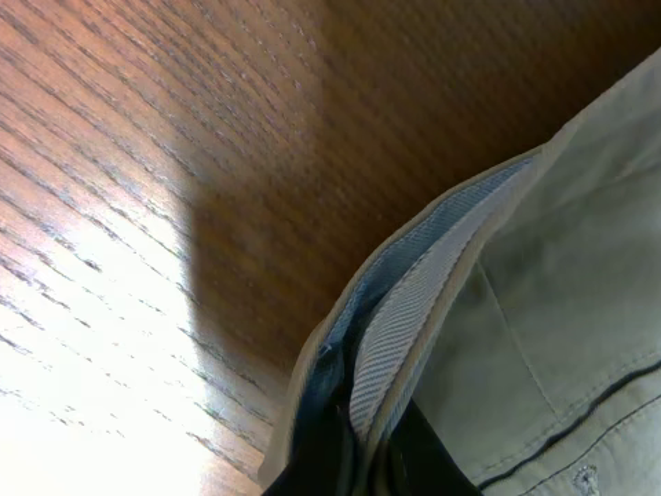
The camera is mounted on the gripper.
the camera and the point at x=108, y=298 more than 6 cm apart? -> Yes
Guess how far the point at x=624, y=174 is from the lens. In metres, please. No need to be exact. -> Its depth is about 0.12 m.
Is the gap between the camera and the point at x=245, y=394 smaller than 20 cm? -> Yes
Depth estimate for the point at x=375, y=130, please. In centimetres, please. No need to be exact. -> Roughly 11 cm from the viewpoint.
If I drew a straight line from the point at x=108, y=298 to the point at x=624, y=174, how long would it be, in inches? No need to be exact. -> About 6 in.
